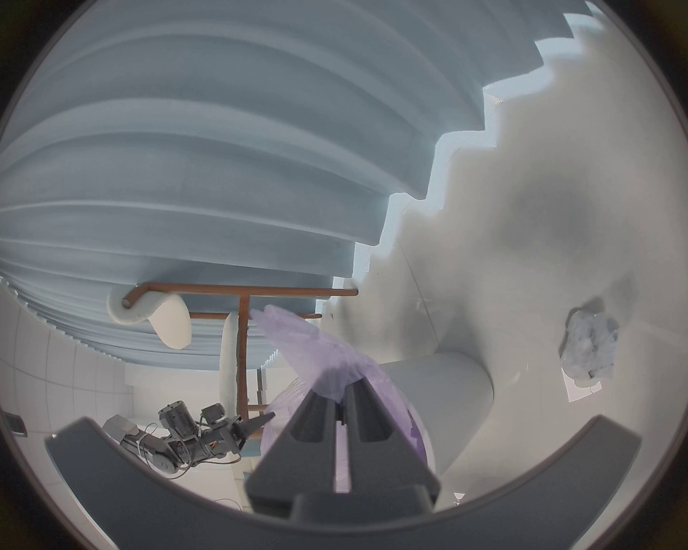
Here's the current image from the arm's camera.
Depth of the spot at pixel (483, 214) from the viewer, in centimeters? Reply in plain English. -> The estimated depth of the spot at pixel (483, 214) from the camera is 32.0 cm.
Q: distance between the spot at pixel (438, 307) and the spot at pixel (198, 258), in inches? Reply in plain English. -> From the spot at pixel (438, 307) to the spot at pixel (198, 258) it is 24.9 in.
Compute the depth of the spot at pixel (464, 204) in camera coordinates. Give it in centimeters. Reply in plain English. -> Seen from the camera, the spot at pixel (464, 204) lies at a depth of 35.8 cm.
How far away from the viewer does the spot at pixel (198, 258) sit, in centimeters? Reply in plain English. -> The depth of the spot at pixel (198, 258) is 43.5 cm.
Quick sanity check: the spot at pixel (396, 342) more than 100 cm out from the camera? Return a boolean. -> false
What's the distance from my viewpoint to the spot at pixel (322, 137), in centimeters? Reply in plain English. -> The spot at pixel (322, 137) has a depth from the camera of 25.4 cm.
